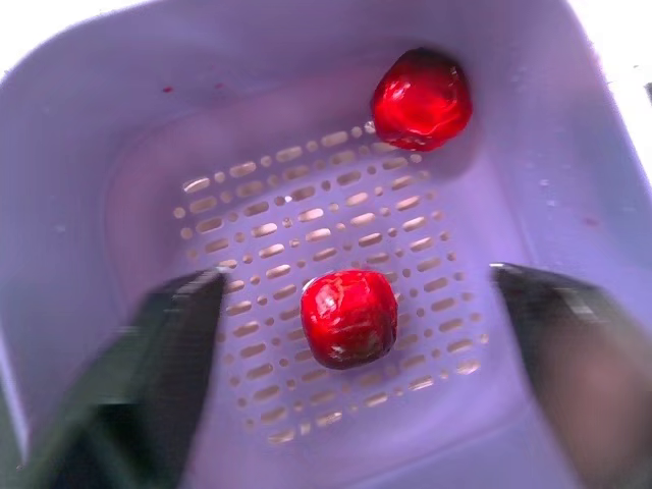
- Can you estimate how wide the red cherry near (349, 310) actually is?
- The width across the red cherry near (349, 310) works out to 3.1 cm.
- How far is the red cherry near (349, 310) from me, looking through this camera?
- Along the camera's viewing axis, the red cherry near (349, 310) is 12.2 cm out.
